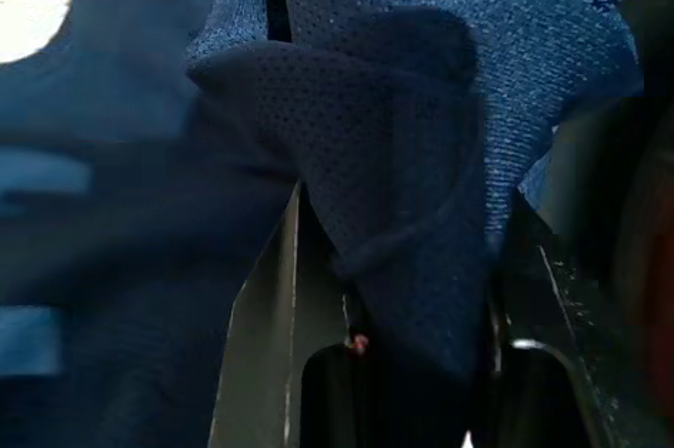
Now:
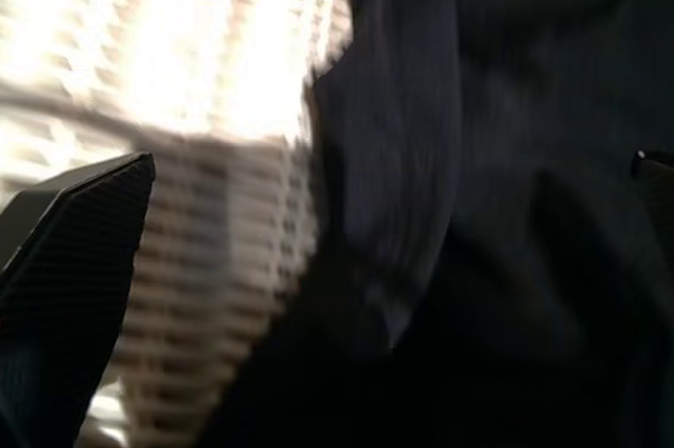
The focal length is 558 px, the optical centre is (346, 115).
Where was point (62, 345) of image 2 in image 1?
on the gripper
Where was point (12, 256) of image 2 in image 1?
on the gripper
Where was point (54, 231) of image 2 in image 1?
on the gripper
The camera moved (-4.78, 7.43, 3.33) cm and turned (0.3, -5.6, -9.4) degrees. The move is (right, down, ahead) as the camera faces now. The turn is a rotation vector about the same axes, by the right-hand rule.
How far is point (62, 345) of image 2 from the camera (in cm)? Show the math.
Match in image 1: it moves with the camera, so can't triangulate
Depth by eye: about 7.1 cm
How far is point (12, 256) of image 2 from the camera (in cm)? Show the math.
Match in image 1: it moves with the camera, so can't triangulate
Depth by eye: about 6.5 cm
